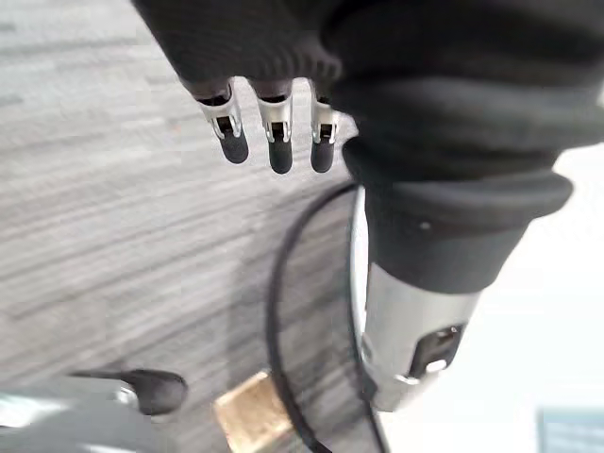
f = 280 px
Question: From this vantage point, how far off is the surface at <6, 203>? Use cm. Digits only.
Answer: 49.2

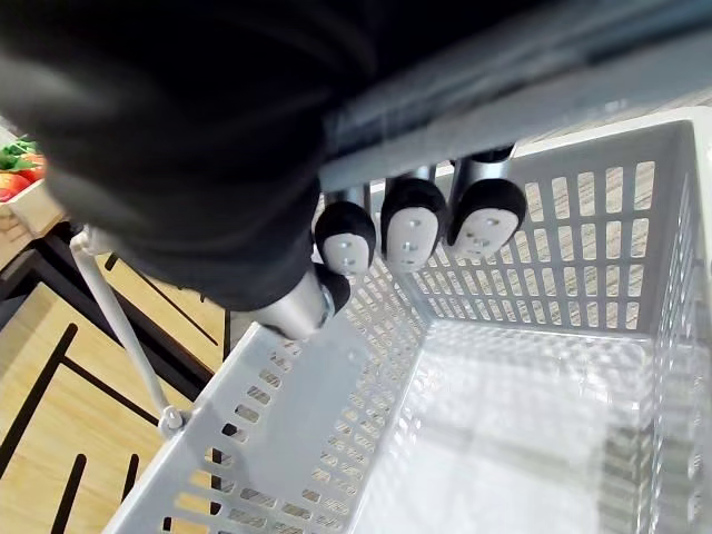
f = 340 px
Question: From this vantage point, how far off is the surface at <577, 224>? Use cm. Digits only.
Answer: 22.6

